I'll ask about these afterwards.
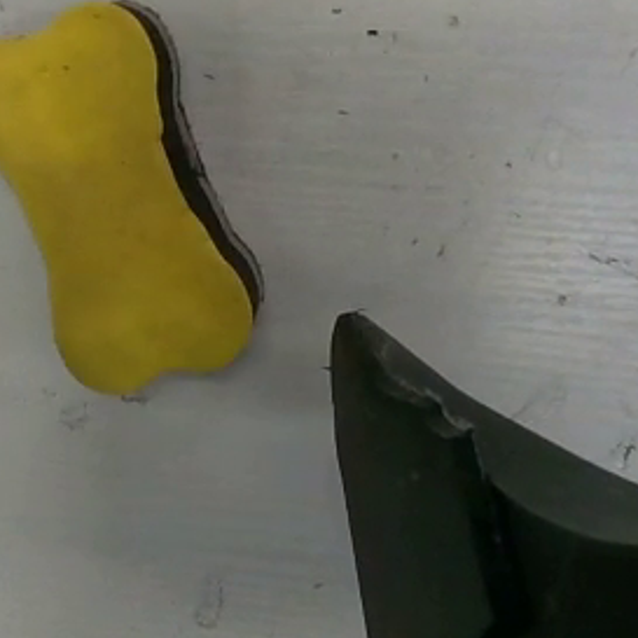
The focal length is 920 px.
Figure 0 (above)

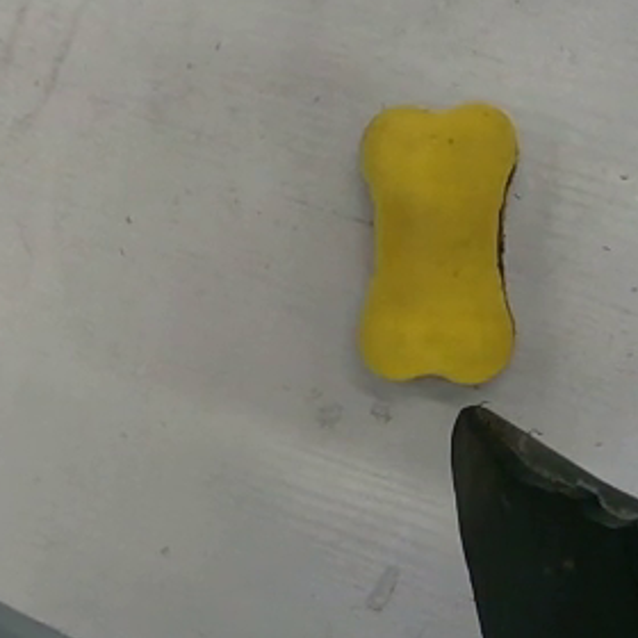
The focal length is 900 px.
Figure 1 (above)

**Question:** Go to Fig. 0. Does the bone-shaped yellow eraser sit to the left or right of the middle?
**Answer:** Left.

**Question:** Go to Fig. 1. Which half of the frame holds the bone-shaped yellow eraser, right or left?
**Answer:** Right.

